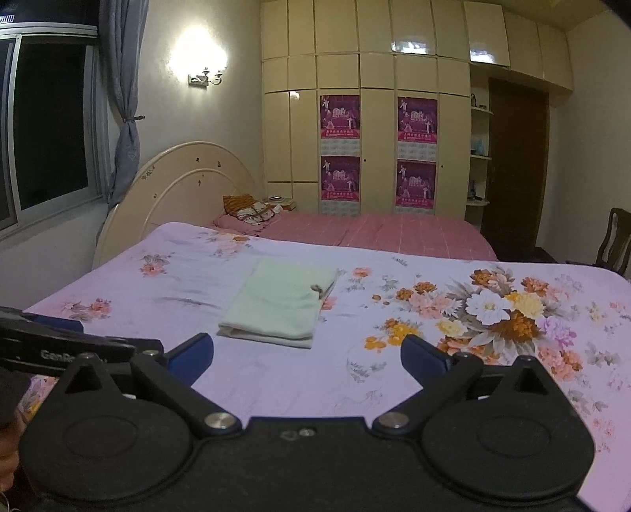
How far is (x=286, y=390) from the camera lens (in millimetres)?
423

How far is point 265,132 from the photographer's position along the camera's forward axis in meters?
2.820

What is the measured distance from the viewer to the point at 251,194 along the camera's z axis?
2663 millimetres

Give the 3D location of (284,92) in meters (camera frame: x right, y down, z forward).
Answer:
(-0.266, -1.798, 2.598)

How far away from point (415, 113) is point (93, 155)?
2630 mm

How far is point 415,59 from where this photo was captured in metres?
2.166

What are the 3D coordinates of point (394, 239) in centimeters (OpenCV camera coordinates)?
(52.6, -19.2, 179.4)

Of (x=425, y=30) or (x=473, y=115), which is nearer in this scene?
(x=425, y=30)

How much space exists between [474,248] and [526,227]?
213.8 centimetres

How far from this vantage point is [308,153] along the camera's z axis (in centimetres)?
282.2

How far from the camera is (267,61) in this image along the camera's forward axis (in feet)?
8.118

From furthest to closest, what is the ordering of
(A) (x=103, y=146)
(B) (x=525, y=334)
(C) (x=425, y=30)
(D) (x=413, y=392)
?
(C) (x=425, y=30) > (A) (x=103, y=146) > (B) (x=525, y=334) > (D) (x=413, y=392)

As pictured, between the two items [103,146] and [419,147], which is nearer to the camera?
[103,146]

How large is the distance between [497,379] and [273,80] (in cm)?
320.4

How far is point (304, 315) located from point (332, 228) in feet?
5.412

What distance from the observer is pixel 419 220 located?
217.0 centimetres

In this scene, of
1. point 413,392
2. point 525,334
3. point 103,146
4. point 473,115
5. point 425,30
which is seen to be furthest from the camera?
point 473,115

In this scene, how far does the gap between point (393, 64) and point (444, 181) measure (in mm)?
1270

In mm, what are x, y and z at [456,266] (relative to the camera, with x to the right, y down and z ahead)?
(431, -11, 801)

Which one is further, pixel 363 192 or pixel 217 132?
pixel 363 192

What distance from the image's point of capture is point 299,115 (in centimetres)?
267.0

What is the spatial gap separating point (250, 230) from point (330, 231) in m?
0.573

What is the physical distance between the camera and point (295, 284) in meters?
0.668
